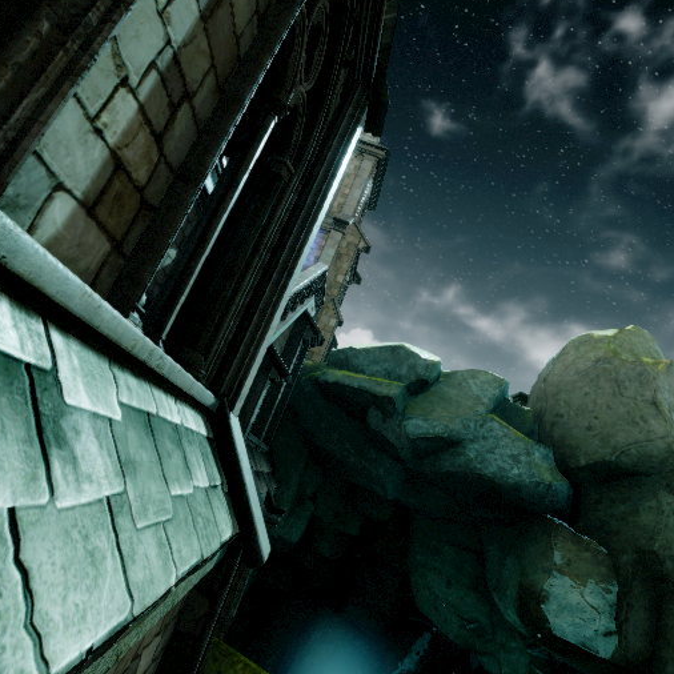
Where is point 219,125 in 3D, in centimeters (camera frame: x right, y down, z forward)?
(-79, -140, 289)

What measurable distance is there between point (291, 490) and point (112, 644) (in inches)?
607

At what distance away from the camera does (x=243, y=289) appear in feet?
15.3

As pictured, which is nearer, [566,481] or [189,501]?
[189,501]

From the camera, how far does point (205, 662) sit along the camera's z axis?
5.31 metres

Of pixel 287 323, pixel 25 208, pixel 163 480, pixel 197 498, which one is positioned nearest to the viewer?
pixel 25 208

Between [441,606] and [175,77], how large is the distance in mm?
18417

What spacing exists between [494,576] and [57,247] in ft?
52.9

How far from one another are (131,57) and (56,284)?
3.76ft

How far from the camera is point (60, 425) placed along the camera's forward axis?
1.67m

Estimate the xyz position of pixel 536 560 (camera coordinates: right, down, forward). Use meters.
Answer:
(5.64, 6.35, 11.85)

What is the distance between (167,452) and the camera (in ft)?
9.50

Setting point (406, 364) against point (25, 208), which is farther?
point (406, 364)

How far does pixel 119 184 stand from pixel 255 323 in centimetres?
311

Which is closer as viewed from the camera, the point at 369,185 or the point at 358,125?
the point at 358,125

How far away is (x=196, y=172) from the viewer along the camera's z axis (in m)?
2.77

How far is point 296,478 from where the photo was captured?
53.7 ft

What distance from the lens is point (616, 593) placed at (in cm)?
1060

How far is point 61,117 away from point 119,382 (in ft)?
4.40

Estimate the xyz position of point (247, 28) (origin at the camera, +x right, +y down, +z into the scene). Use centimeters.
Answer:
(-62, -211, 301)

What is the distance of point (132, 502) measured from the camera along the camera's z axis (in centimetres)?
206

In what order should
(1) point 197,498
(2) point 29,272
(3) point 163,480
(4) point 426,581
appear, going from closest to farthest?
(2) point 29,272
(3) point 163,480
(1) point 197,498
(4) point 426,581

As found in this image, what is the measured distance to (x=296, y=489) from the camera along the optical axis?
53.9 feet
